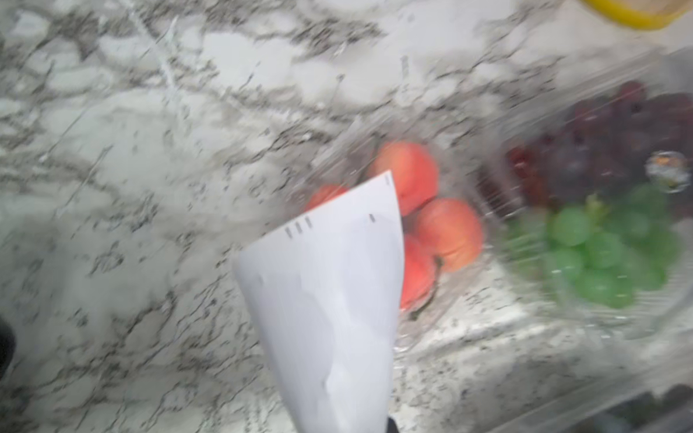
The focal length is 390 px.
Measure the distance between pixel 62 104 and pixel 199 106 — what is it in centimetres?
7.0

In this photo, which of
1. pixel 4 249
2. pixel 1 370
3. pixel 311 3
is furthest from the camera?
pixel 311 3

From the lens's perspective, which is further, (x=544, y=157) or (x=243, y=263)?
(x=544, y=157)

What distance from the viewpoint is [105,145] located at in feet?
0.69

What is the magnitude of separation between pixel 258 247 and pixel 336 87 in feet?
0.66

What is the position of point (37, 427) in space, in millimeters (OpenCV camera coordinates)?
(-140, 89, 176)

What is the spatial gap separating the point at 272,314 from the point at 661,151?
24.1 centimetres

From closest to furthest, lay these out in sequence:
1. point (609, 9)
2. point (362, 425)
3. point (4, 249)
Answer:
point (362, 425) → point (4, 249) → point (609, 9)

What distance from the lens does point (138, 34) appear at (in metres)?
0.23

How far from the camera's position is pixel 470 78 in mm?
282

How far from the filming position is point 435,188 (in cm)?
21.6

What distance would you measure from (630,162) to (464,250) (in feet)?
0.34

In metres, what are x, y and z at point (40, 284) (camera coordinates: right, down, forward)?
(-0.149, 0.031, 0.189)

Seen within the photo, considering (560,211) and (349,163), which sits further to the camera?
(349,163)

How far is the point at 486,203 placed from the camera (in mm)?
224

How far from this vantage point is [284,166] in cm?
23.3

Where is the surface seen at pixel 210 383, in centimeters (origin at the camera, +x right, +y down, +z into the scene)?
(-6.8, 7.9, 19.6)

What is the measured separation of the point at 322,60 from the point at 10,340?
211 mm

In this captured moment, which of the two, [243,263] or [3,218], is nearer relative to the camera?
[243,263]

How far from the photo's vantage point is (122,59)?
224 millimetres

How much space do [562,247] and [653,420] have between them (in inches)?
3.24

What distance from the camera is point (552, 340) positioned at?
246 millimetres

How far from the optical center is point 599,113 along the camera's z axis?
0.21 meters
